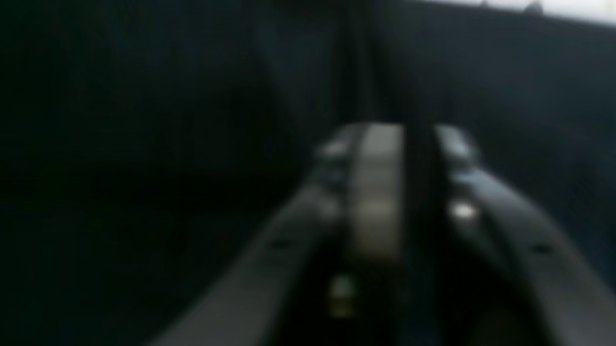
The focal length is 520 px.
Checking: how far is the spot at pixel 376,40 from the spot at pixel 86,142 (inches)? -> Estimated: 4.6 inches.
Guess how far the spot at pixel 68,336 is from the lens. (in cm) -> Roughly 21.3 centimeters from the viewpoint.
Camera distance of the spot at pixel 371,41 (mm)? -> 199 millimeters, roughly.
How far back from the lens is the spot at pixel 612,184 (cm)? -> Looks like 17.7 centimeters.
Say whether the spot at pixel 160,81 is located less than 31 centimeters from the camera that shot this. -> Yes.
